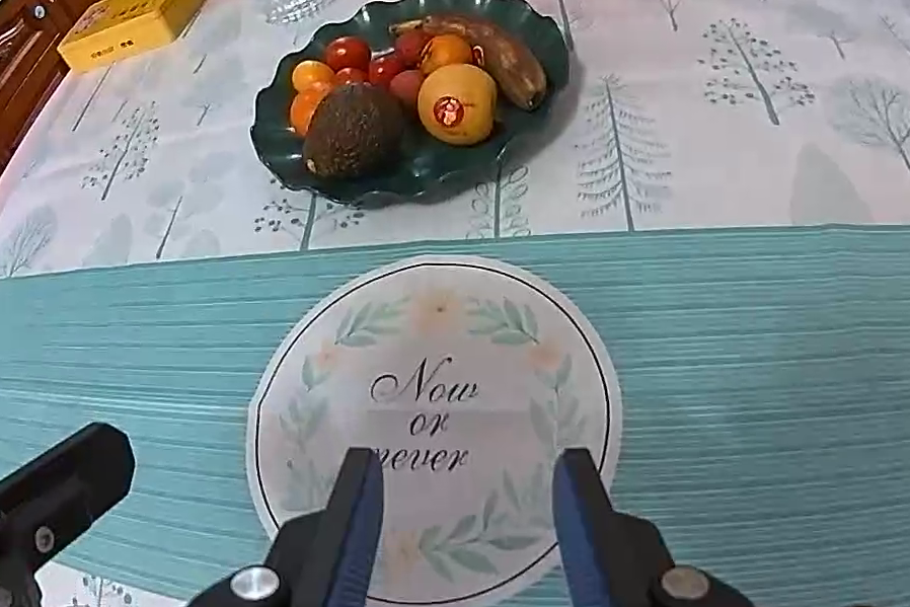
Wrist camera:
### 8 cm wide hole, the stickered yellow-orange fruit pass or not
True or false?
True.

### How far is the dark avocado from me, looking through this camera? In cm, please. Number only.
37.4

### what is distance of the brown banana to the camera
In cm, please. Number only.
41.1

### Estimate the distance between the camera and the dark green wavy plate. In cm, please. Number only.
39.8

